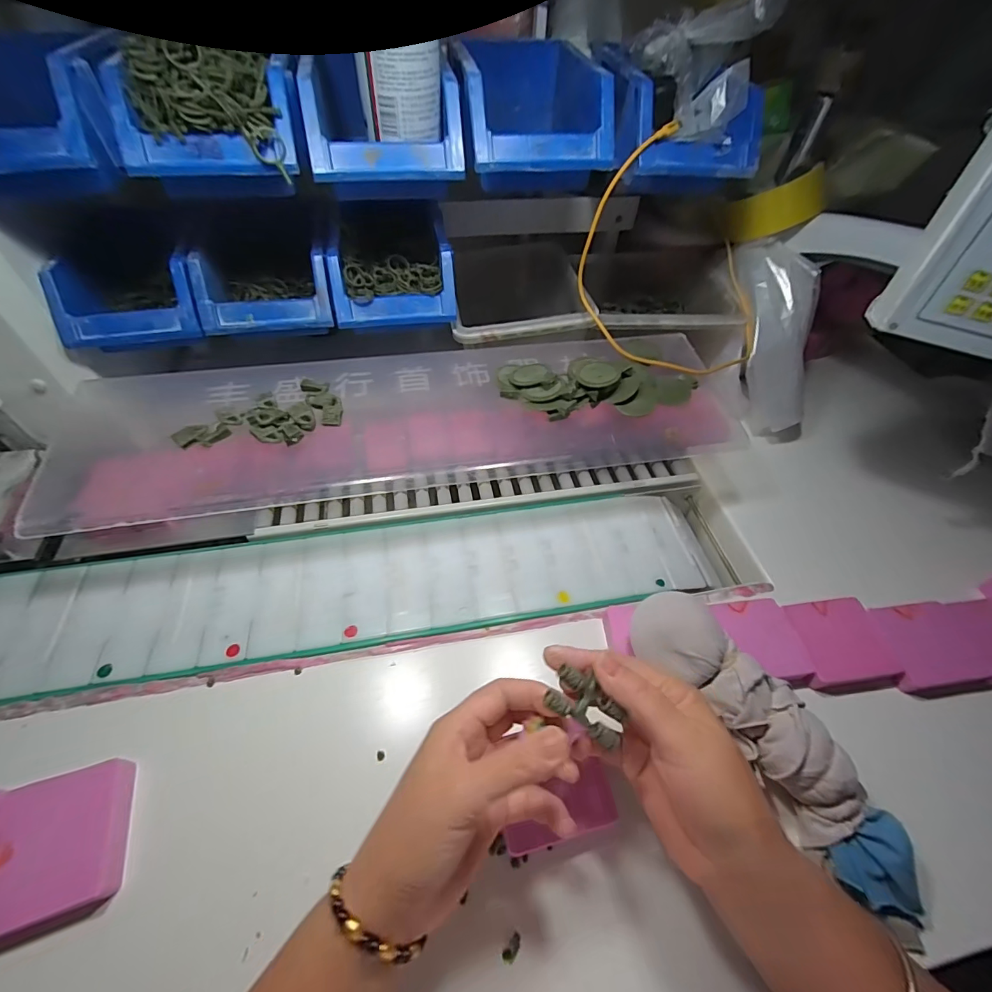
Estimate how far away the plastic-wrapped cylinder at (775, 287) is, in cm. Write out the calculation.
Opposite edges: (777, 185), (777, 441)
Actual size ≈ 30.1 cm
Size in pixels = 441 − 185 = 256 px
Focal length ≈ 450 px
Distance from the camera = focal length × actual size / size in pixels = 450 × 30.1 / 256 = 52.9 cm
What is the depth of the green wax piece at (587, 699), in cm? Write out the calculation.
Opposite edges: (548, 689), (621, 743)
Actual size ≈ 5.0 cm
Size in pixels = √((621 − 548)² + (743 − 689)²) = 91 px
Distance from the camera = focal length × actual size / size in pixels = 450 × 5.0 / 91 = 24.7 cm
